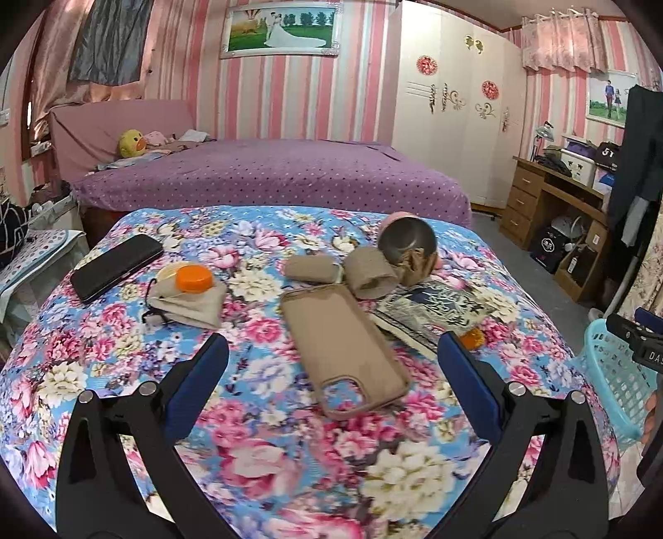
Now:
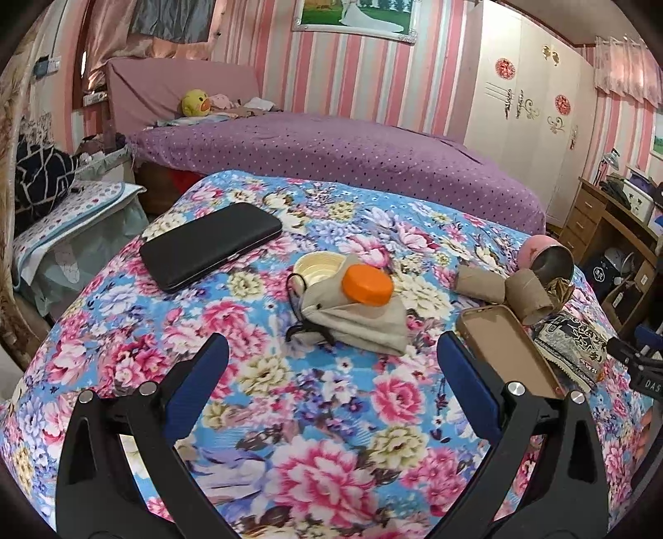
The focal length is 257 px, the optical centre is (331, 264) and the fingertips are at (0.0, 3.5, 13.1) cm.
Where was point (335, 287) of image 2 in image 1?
[172, 282]
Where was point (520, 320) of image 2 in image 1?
[353, 294]
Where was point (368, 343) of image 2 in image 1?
[188, 319]
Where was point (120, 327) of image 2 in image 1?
[56, 327]
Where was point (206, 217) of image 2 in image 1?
[114, 249]
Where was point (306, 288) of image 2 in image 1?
[158, 287]
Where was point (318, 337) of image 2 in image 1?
[160, 318]
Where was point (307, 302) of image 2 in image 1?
[152, 294]
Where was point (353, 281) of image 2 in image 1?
[180, 277]
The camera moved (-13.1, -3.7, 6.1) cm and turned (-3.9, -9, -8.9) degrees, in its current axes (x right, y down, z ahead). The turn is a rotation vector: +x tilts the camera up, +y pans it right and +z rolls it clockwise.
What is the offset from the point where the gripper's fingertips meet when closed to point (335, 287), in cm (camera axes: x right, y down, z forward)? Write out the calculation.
Same point in image 1: (172, 282)
Lens distortion: too large to triangulate
Depth ≈ 19.1 cm
Right of the camera = (x - centre x) × depth / focal length = (335 - 331) × 19.1 / 257 = 0.3 cm
Down from the camera = (y - centre y) × depth / focal length = (287 - 264) × 19.1 / 257 = 1.7 cm
Offset = (right, down, depth) - fingertips = (0.3, 1.7, 19.1) - (0.0, 3.5, 13.1) = (0.3, -1.8, 6.0) cm
Between the fingers? no
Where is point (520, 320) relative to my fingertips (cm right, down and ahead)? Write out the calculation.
Same point in image 1: (353, 294)
Lens distortion: too large to triangulate
Depth ≈ 20.7 cm
Right of the camera ≈ 19.5 cm
Down from the camera ≈ 5.8 cm
Offset = (right, down, depth) - fingertips = (19.5, 5.8, 20.7) - (0.0, 3.5, 13.1) = (19.5, 2.3, 7.6) cm
Between the fingers? no
